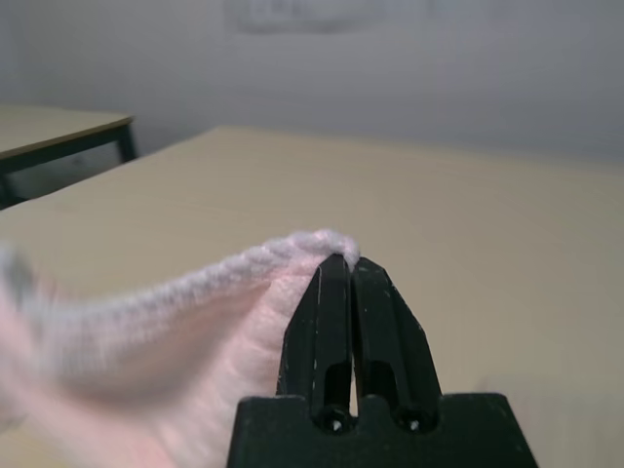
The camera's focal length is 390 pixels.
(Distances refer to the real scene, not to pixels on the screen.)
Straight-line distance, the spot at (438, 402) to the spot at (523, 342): 394 mm.
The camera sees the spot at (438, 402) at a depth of 66 mm.
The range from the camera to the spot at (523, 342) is 394 mm.
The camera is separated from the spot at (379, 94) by 1199 mm.
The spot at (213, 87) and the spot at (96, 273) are 1145 mm apart.
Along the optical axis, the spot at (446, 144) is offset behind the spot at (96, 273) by 659 mm.
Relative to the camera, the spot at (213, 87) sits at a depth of 1480 mm.
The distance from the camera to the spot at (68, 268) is 532 mm.
